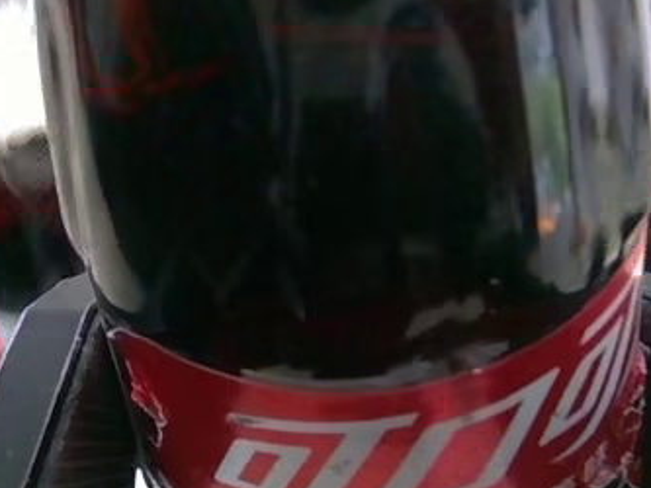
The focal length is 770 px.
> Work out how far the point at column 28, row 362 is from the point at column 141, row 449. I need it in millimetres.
Approx. 14 millimetres.
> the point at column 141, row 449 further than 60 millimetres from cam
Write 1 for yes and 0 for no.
1
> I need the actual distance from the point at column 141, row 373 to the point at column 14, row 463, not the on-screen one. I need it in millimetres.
Approx. 12 millimetres.
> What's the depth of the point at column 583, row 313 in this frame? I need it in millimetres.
Approx. 61 millimetres.
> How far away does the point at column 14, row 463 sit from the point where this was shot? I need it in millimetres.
Approx. 58 millimetres.
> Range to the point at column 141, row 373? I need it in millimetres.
Approx. 64 millimetres.
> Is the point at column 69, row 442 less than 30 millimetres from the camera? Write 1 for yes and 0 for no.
0
